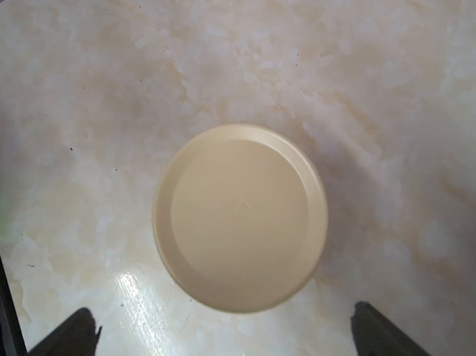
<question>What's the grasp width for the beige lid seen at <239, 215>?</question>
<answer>7.7 cm</answer>
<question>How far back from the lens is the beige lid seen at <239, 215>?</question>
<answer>11.6 cm</answer>
